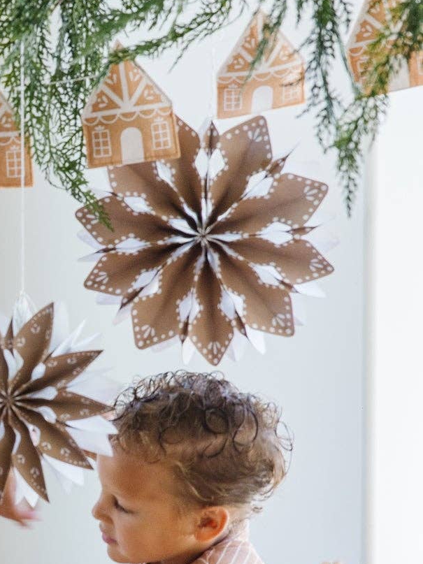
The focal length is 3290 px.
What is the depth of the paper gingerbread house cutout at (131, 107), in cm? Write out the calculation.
Opposite edges: (129, 59), (129, 164)
Real size: about 11.4 cm
Size in pixels = 164 - 59 = 105 px
Depth = focal length * real size / size in pixels = 3290 * 11.4 / 105 = 357.2 cm
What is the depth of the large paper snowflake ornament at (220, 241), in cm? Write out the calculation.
Opposite edges: (90, 269), (332, 269)
Real size: about 27.6 cm
Size in pixels = 332 - 90 = 242 px
Depth = focal length * real size / size in pixels = 3290 * 27.6 / 242 = 375.2 cm
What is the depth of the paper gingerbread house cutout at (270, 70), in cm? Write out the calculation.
Opposite edges: (260, 9), (260, 113)
Real size: about 11.6 cm
Size in pixels = 113 - 9 = 104 px
Depth = focal length * real size / size in pixels = 3290 * 11.6 / 104 = 367.0 cm
